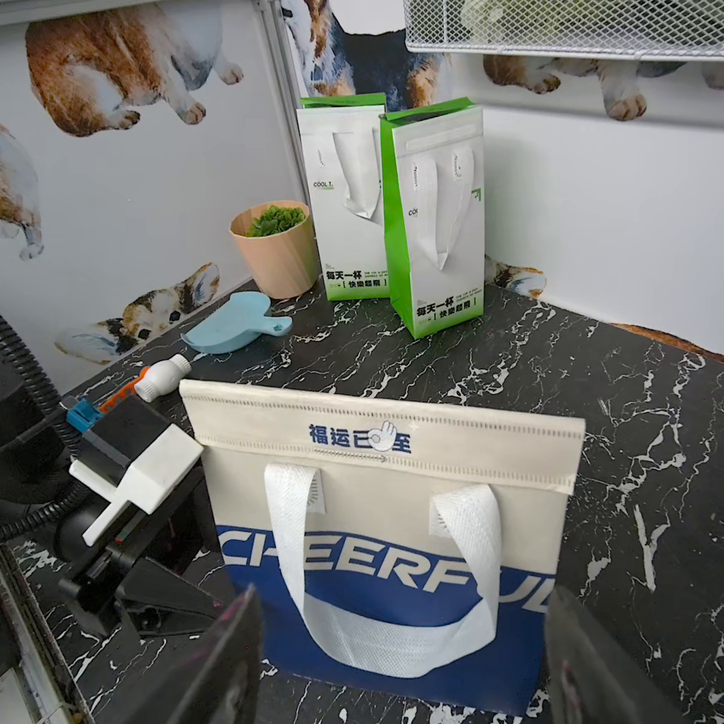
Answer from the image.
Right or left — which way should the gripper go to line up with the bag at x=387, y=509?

left

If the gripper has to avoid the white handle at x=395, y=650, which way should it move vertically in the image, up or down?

up

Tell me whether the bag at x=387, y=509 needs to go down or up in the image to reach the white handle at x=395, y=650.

down

